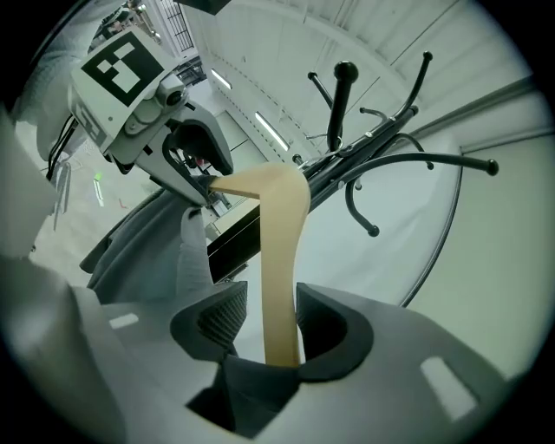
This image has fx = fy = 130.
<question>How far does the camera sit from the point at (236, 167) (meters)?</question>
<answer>Roughly 4.306 meters</answer>
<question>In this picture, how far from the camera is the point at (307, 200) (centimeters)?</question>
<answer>Roughly 11.4 centimeters</answer>
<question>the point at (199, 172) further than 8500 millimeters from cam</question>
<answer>Nope</answer>
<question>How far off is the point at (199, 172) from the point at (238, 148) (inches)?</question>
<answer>Roughly 64.7 inches</answer>
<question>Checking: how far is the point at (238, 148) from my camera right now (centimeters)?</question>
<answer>Roughly 433.1 centimeters</answer>
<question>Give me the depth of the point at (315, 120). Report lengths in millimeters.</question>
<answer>Roughly 1893 millimeters</answer>
